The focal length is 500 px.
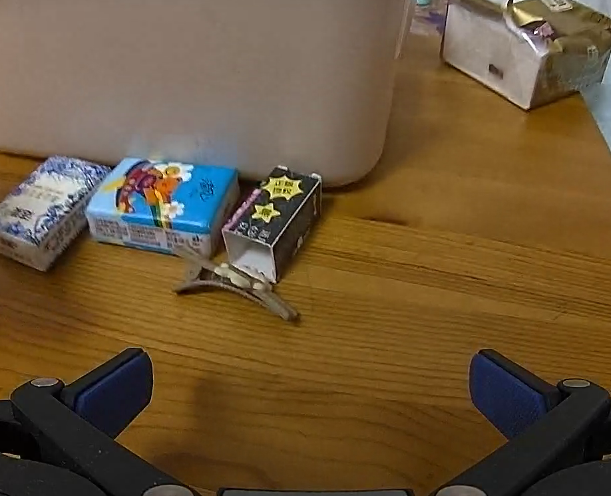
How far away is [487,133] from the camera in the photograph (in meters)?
0.313

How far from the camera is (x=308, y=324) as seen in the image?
0.205 m

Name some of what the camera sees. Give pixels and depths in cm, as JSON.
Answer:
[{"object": "hair clip", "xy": [235, 286], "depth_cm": 20.5}, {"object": "bright blue box", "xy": [162, 203], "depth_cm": 22.4}, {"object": "blue-and-white patterned box", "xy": [45, 209], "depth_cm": 22.1}, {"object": "wooden table", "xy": [422, 237], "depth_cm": 24.2}, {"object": "gold-wrapped box", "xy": [529, 36], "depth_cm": 31.0}, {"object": "beige plastic tub", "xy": [189, 63], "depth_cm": 20.4}]

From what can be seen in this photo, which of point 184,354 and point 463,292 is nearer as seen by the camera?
point 184,354

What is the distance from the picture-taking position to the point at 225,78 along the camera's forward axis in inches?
8.17

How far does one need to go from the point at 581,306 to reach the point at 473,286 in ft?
0.183

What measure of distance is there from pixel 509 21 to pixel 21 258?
13.94 inches

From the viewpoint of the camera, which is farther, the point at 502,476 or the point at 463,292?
the point at 463,292

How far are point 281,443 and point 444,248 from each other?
124mm

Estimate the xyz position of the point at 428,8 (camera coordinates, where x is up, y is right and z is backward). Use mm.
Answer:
(270, 138, -502)

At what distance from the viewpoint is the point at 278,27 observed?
0.186 metres

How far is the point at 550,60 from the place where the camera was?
310 mm

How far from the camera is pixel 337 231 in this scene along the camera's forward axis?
24.5cm

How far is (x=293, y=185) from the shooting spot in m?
0.232

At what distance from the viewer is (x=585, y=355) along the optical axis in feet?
0.625

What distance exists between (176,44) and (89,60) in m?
0.050

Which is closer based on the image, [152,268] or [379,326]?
[379,326]

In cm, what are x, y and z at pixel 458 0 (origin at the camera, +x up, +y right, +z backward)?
(19.7, 12.1, -34.7)
